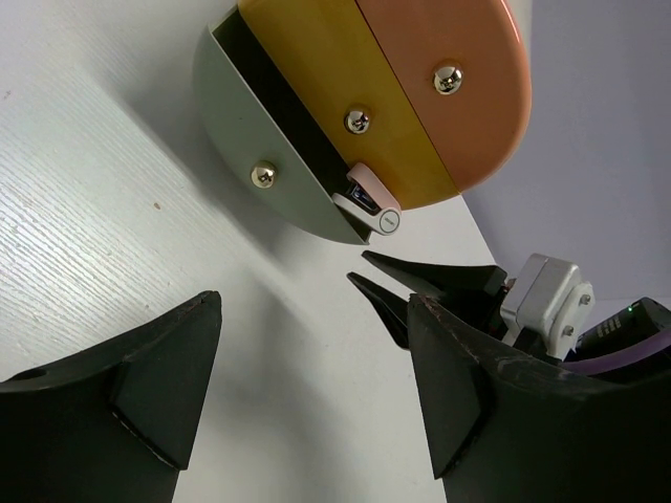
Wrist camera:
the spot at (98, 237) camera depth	29 centimetres.
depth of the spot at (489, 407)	7 centimetres.
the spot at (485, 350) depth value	9 centimetres.
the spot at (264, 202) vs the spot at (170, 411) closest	The spot at (170, 411).
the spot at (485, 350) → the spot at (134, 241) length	29 centimetres.
